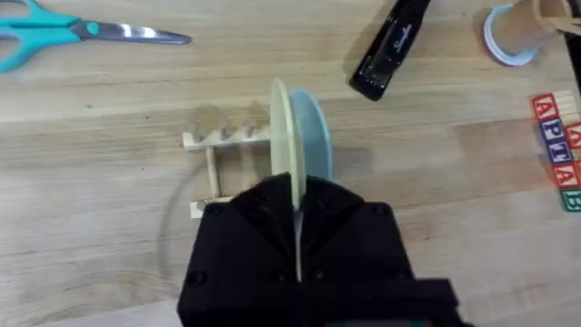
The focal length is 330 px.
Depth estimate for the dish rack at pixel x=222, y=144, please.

330 mm

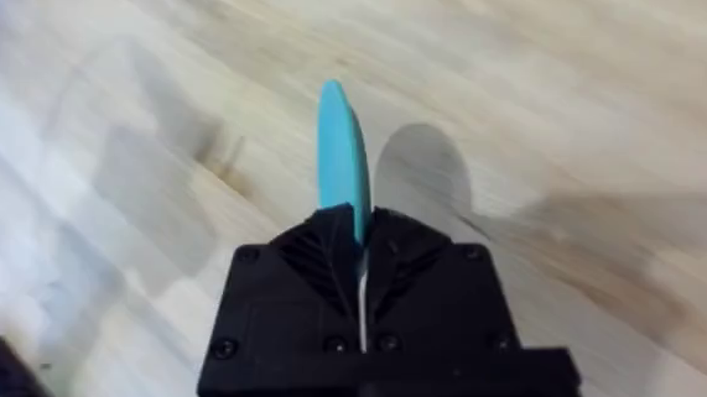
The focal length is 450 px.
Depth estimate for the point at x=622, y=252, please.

301 mm

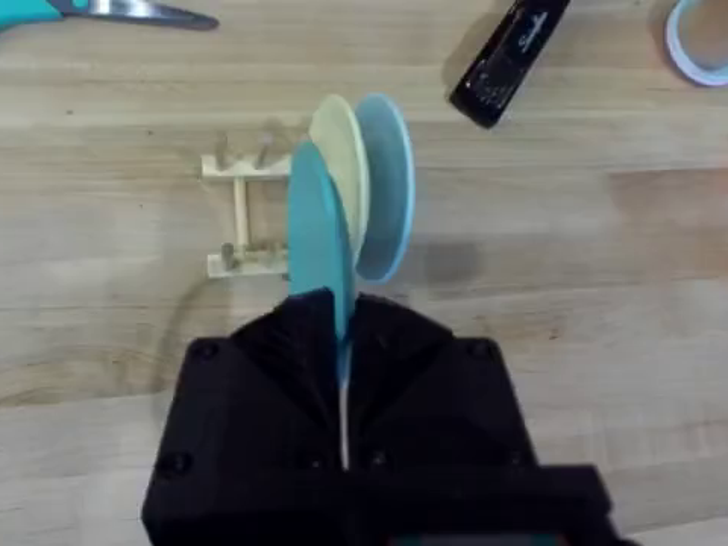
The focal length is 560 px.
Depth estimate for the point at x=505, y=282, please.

419 mm

